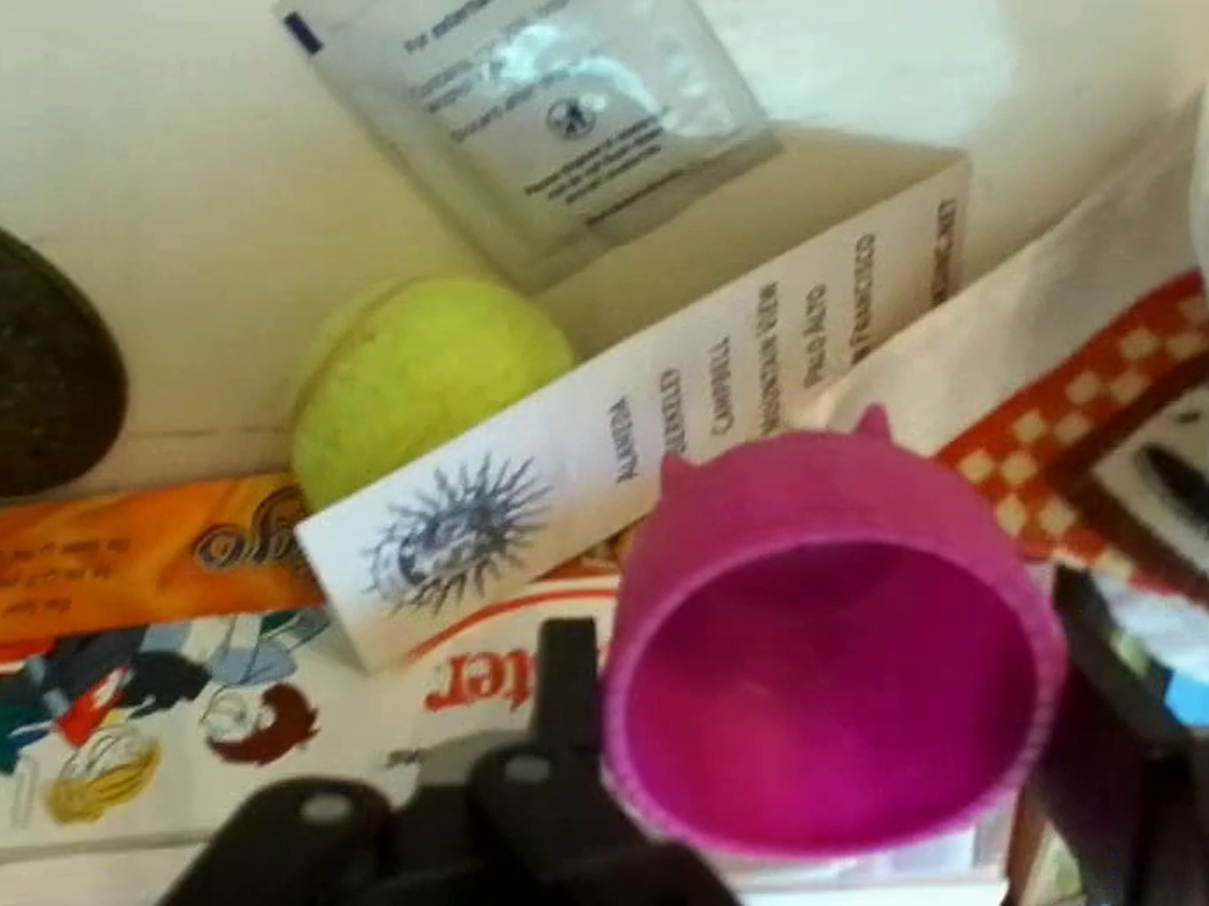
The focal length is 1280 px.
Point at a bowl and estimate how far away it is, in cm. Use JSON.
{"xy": [822, 724], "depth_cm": 18.0}
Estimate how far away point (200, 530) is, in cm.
31.4
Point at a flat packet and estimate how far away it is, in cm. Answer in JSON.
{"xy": [533, 76], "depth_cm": 23.9}
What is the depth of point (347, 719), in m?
0.26
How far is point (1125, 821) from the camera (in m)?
0.13
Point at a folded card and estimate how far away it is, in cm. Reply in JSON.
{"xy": [664, 389], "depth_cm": 25.2}
